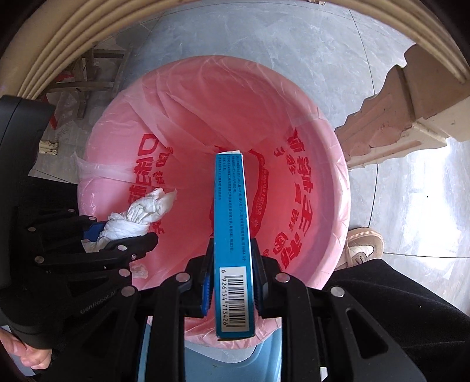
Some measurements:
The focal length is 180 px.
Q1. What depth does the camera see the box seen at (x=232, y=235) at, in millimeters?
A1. Somewhere near 89 millimeters.

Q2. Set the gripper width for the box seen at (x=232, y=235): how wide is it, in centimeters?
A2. Best guess: 1.9 centimeters.

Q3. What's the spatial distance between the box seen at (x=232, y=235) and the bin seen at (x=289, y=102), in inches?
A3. I get 3.9 inches.

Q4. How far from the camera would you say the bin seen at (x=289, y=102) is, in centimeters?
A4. Looks like 11.2 centimeters.

